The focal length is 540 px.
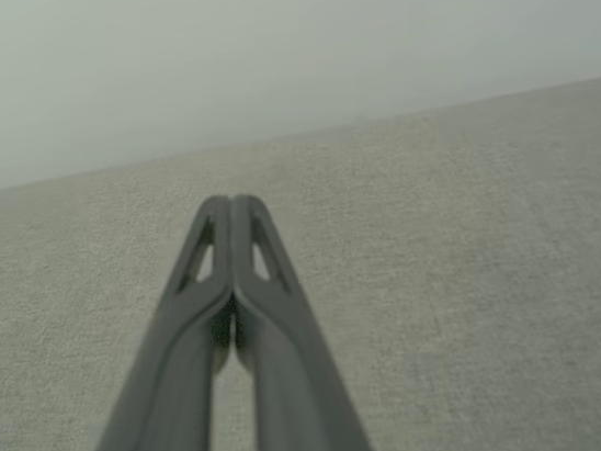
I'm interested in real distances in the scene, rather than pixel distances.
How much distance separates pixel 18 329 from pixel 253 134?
0.41m

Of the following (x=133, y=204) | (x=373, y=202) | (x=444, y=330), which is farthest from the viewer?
(x=133, y=204)

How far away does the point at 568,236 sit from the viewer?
28.7cm

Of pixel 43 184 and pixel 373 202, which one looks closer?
pixel 373 202

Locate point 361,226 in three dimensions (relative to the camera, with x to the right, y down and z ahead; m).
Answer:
(0.034, 0.000, 0.321)

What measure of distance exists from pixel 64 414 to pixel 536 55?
1.901ft

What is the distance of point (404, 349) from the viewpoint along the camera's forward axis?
0.810 feet

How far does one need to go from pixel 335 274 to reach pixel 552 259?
4.06 inches

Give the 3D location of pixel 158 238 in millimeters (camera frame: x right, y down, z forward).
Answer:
(-95, 9, 350)

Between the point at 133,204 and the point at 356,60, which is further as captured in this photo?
the point at 356,60

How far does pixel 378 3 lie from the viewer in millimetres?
569

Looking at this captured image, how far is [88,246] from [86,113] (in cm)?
34.4

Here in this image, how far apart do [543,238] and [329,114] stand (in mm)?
387

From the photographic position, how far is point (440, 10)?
0.57 m

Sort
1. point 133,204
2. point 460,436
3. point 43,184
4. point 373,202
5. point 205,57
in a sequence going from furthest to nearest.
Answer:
point 205,57
point 43,184
point 133,204
point 373,202
point 460,436

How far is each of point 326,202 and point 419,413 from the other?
157 mm

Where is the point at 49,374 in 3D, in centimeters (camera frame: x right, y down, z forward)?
(-12.9, 7.7, 26.8)

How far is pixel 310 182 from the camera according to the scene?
1.228 ft

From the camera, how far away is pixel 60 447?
0.23 meters

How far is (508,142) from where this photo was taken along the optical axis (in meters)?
0.37

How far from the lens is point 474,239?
0.972ft

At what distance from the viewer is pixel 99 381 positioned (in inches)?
10.21

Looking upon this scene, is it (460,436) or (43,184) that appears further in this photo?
(43,184)
